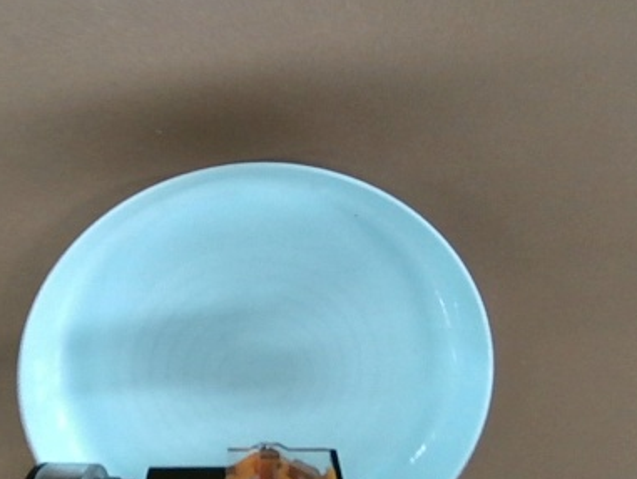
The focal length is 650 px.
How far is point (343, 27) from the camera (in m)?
0.23
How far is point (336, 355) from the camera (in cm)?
27.3
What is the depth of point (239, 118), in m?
0.24
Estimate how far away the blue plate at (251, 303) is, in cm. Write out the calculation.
Physical size ≈ 17.9 cm
Opposite edges: (44, 284), (490, 383)
Size in the image = √((490 − 44)² + (383 − 284)²) = 457 px
Distance from the camera = focal length × physical size / size in the image = 650 × 17.9 / 457 = 25.5 cm
